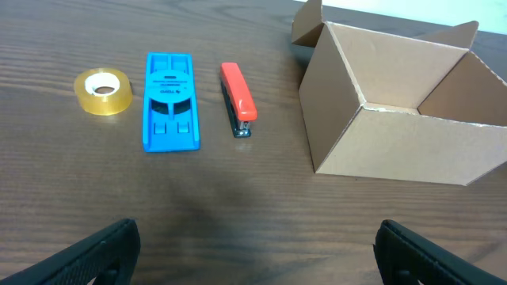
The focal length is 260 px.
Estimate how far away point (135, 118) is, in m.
0.270
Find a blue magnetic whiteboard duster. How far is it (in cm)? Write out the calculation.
Pixel: (169, 110)
Edge pixels: (144, 102), (196, 102)
Span in the image = 196 − 144 = 52 px
True span ≈ 5.0 cm
Distance = focal length × true span / span in the image = 260 × 5.0 / 52 = 25.0 cm
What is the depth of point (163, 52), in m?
0.350
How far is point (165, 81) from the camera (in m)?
0.275
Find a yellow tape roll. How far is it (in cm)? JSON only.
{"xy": [106, 104], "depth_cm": 25.8}
